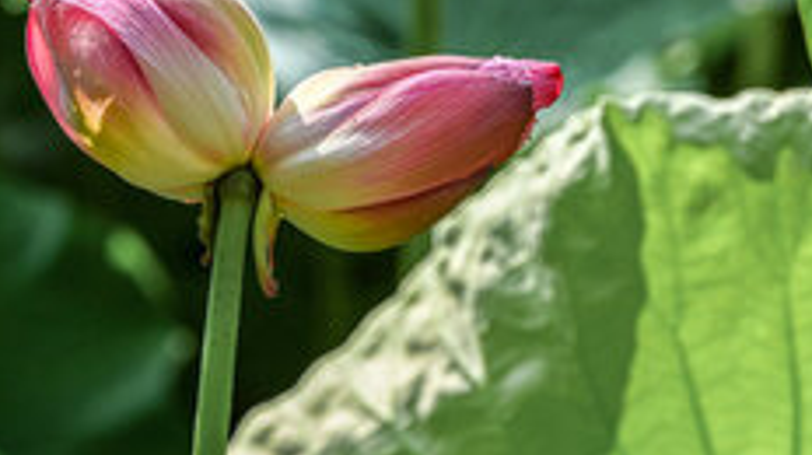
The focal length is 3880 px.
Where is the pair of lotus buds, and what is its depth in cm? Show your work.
Location: (225, 117)
Endpoints: (29, 26), (491, 173)
Apparent span = √((491 − 29)² + (173 − 26)²) = 485 px
Real span ≈ 13.6 cm
Distance = focal length × real span ÷ apparent span = 3880 × 13.6 ÷ 485 = 108.8 cm
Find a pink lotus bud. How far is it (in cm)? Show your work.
Location: (390, 148)
Endpoints: (257, 208), (561, 71)
Apparent span = √((561 − 257)² + (208 − 71)²) = 333 px
Real span ≈ 9.4 cm
Distance = focal length × real span ÷ apparent span = 3880 × 9.4 ÷ 333 = 109.5 cm
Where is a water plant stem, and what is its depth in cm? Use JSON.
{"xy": [218, 372], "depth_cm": 106.7}
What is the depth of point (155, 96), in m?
1.08
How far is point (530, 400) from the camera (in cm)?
131.6
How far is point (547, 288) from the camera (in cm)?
131.0
